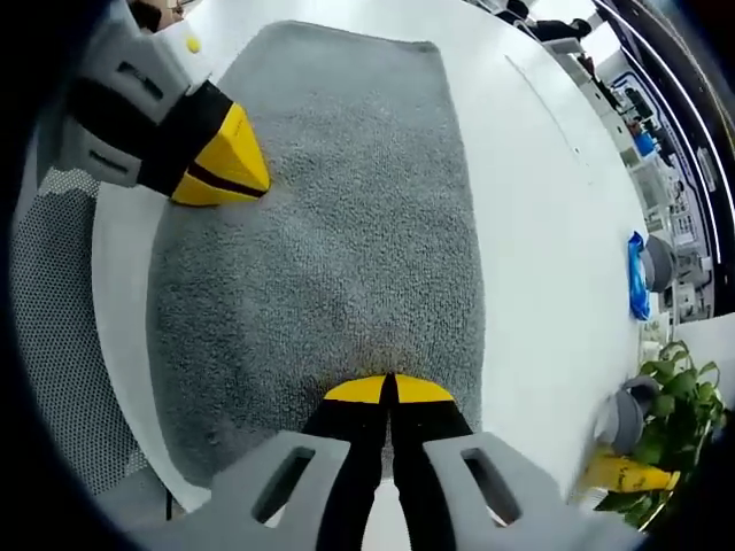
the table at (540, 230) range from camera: 7 inches
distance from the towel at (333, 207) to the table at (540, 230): 7 inches
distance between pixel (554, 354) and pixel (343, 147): 9 inches
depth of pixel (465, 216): 5 inches
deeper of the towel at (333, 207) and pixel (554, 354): pixel (554, 354)
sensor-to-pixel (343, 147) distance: 5 inches
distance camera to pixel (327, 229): 5 inches
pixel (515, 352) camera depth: 6 inches
